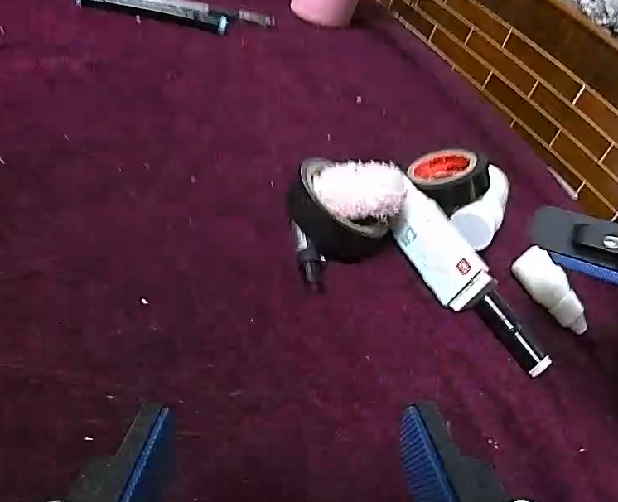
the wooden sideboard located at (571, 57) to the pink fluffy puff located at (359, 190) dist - 819 millimeters
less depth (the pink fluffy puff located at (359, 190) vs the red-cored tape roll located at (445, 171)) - The pink fluffy puff
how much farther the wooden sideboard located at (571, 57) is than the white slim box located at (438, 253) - 563 millimeters
